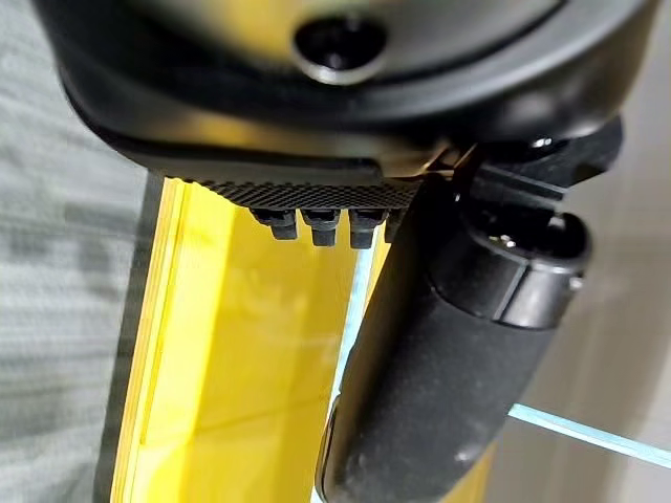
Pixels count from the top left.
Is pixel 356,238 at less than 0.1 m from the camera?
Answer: no
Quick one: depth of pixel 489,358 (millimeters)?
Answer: 63 mm
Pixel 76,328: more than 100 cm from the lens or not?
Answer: no
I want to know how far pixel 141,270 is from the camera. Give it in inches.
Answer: 24.3 in
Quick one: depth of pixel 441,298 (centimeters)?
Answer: 6.0 cm
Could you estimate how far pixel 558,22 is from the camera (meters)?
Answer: 0.038 m
